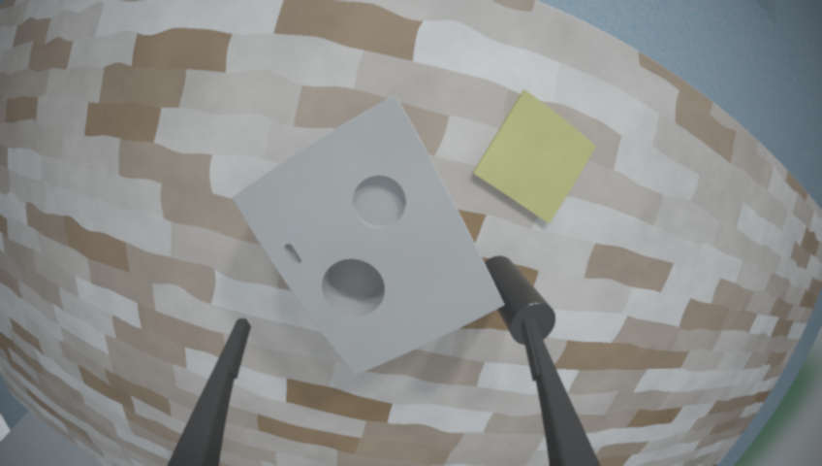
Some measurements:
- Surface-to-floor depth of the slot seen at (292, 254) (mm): 4
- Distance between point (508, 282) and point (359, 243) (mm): 96
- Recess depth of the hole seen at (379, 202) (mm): 5
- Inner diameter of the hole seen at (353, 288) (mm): 33
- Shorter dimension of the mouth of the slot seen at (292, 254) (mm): 5
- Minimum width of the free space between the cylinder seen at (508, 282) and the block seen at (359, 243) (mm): 5
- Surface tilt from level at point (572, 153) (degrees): 0
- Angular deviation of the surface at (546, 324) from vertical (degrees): 90
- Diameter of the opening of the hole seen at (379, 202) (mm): 26
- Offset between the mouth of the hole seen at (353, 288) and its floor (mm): 21
